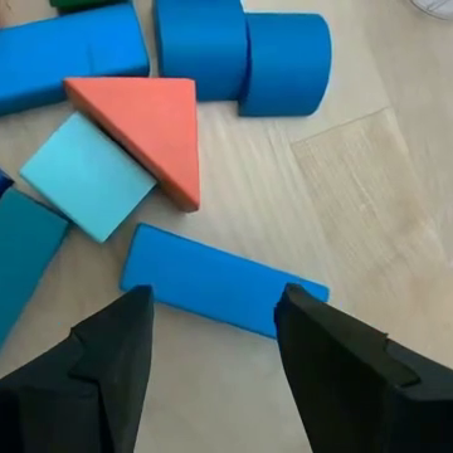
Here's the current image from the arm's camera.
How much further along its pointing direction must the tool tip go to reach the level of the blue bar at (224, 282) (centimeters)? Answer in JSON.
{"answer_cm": 3}

